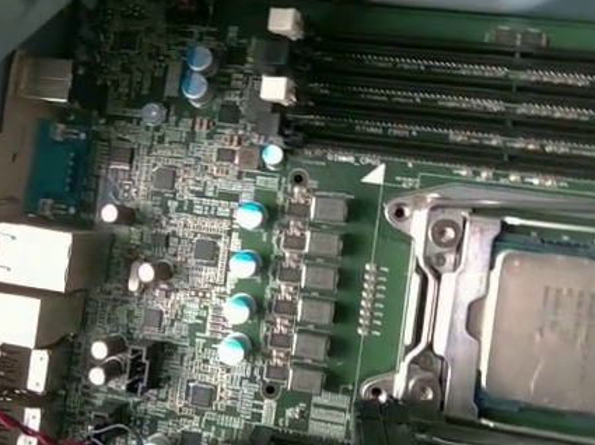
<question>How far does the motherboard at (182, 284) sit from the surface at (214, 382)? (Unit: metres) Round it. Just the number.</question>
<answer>0.03</answer>
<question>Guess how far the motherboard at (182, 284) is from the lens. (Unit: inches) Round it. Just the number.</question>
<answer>7</answer>
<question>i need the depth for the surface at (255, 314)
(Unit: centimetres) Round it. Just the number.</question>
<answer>17</answer>
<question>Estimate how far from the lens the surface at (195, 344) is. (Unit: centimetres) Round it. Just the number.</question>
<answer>17</answer>
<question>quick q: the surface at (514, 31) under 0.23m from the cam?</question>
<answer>yes</answer>
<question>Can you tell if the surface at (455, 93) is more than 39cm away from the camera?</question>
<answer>no</answer>
